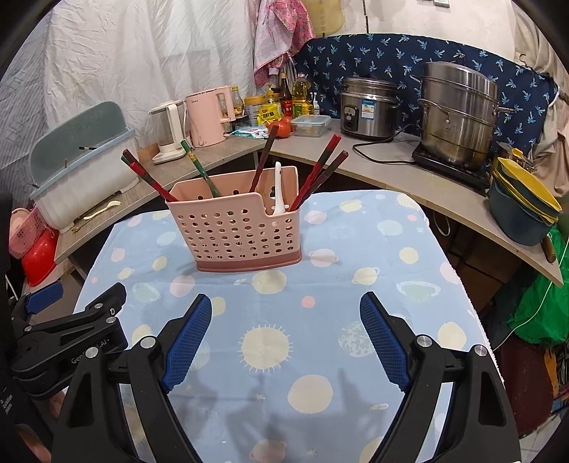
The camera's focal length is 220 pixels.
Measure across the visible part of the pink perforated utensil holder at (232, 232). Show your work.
Real span ≈ 15.9 cm
Edge pixels: (228, 173), (241, 271)
Span in the image = √((241 − 228)² + (271 − 173)²) = 99 px
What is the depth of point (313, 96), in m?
0.972
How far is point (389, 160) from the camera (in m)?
0.628
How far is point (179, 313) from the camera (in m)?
0.303
